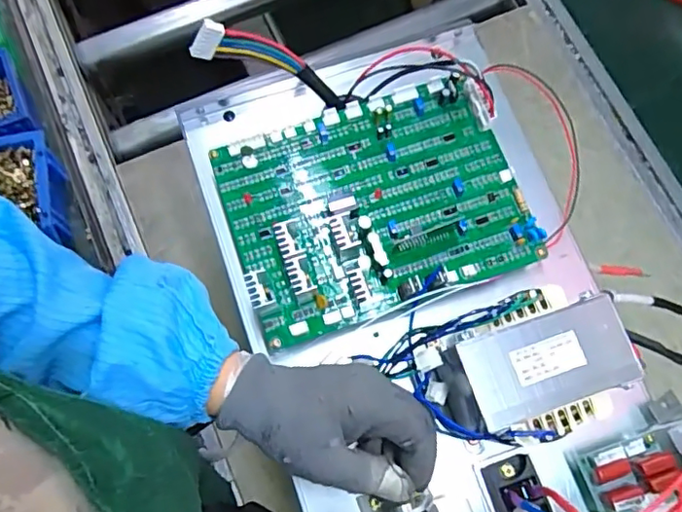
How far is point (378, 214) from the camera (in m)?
0.388
